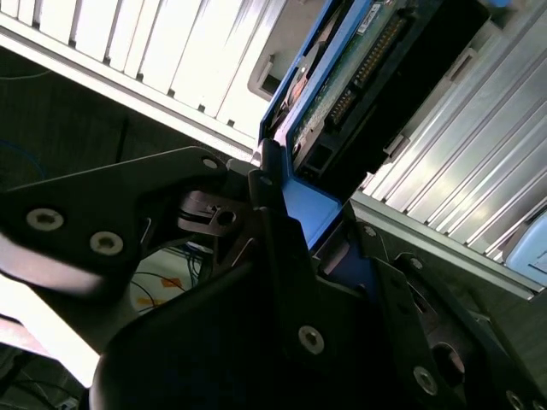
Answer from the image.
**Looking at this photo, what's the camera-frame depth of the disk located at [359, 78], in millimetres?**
about 115 mm

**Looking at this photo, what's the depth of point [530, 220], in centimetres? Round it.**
about 47 cm

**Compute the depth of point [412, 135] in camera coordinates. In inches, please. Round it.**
about 17 in

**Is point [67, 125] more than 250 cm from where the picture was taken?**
nope

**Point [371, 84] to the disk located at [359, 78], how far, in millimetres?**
about 5 mm

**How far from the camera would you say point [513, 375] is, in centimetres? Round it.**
about 9 cm

